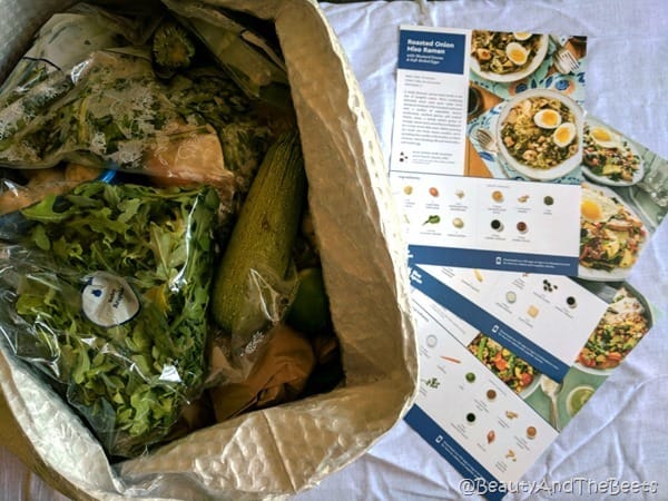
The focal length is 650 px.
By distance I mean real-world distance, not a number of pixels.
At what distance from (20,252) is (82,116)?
131 mm

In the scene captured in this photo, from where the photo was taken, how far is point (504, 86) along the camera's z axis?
77 centimetres

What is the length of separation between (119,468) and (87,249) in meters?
0.18

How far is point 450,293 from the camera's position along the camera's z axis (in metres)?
0.73

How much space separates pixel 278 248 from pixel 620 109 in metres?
0.46

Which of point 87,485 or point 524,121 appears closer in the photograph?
point 87,485

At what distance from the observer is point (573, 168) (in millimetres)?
750

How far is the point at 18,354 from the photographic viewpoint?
1.70 feet

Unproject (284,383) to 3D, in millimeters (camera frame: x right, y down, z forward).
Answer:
(-45, 122, 596)

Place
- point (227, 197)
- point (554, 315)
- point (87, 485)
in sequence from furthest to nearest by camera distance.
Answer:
point (554, 315), point (227, 197), point (87, 485)

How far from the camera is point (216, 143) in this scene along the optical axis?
0.58m

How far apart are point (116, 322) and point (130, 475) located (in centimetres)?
12

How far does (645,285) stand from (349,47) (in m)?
0.43

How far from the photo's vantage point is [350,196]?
0.51 meters

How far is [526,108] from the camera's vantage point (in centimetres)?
76

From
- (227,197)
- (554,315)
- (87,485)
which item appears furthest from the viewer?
(554,315)

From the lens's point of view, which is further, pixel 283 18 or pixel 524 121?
pixel 524 121

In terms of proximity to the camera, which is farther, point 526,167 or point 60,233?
point 526,167

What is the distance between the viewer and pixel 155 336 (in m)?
0.54

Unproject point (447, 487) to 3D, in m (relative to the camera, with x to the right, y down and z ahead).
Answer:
(0.12, 0.25, 0.69)

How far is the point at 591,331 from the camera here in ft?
2.36

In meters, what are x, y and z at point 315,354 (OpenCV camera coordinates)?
(-0.02, 0.10, 0.63)

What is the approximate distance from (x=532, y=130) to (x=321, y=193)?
1.12 feet
